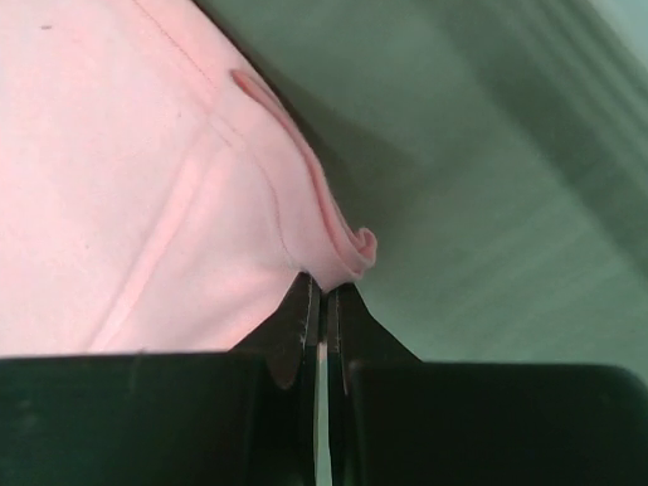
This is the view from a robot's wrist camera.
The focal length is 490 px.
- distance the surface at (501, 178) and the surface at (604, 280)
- Around 4.8 cm.
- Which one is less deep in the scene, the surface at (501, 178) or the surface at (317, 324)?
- The surface at (317, 324).
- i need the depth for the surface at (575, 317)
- Around 17.0 cm.
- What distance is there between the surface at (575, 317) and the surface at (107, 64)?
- Around 21.2 cm.
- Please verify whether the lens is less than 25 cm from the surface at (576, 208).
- Yes.
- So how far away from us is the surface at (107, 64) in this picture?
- Around 21.0 cm.
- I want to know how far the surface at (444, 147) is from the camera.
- Around 17.2 cm.
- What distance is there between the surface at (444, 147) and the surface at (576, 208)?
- Around 4.8 cm.
